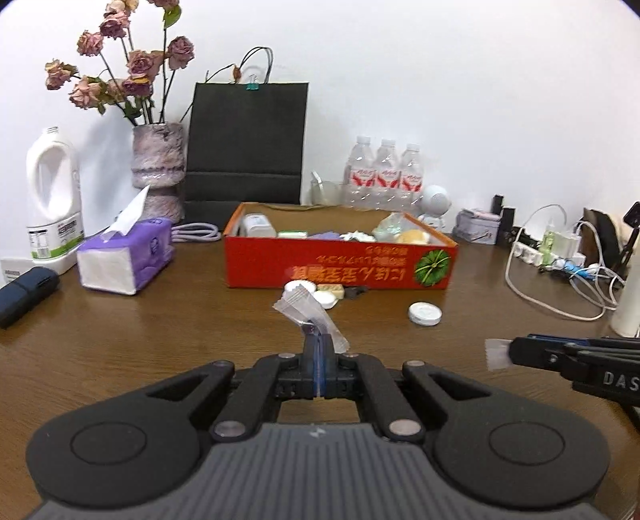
Query: Locate a white round lid and estimate the distance from the camera (mm). Don't guess: give skip if it isn't shown.
Result: 425,313, 344 mm
Query: Locate the wooden table with one point. Don't guess: give skip if it isn't shown.
Result: 180,332
Query: Check whether point 146,137 lies at a greater depth than point 512,193. (yes/no)
Result: no
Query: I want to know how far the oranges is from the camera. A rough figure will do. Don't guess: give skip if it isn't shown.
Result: skip
Query: What's the distance between point 242,89 and the small tan block seen at 331,289? A rough figure will do. Don't guess: give skip if it isn't shown.
Result: Point 242,89 and the small tan block seen at 331,289 are 467 mm apart.
Query: Locate the purple tissue pack with one point. Don't guess: give skip if it isn't shown.
Result: 128,256
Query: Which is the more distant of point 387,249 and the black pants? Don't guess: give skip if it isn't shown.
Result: skip
